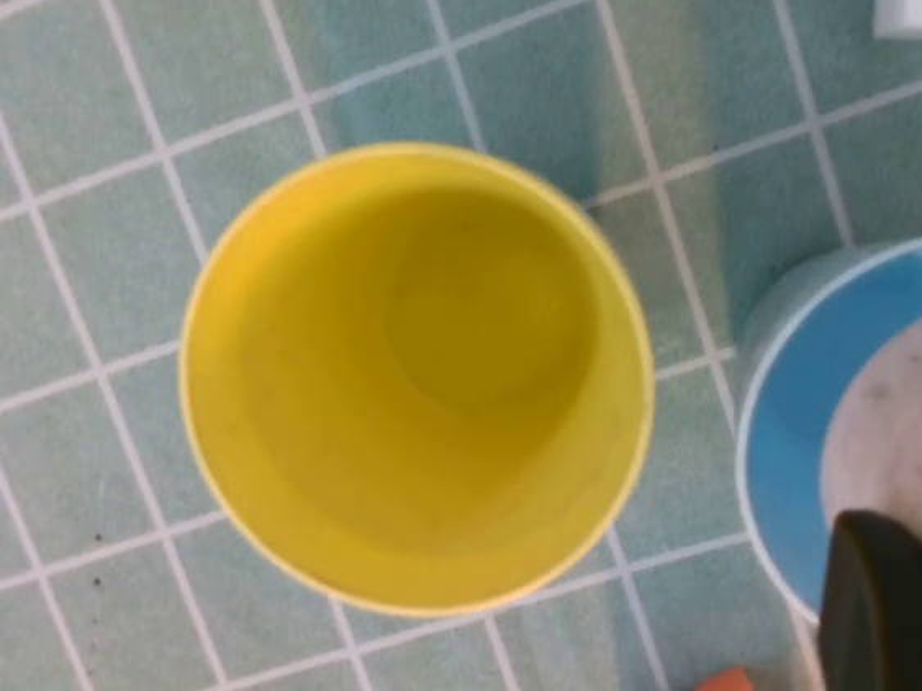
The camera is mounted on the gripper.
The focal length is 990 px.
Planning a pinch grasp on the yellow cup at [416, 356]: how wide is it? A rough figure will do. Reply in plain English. From the image, the width of the yellow cup at [416, 356] is estimated at 3 in.
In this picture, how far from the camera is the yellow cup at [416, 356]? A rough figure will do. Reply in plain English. Seen from the camera, the yellow cup at [416, 356] lies at a depth of 10 in.
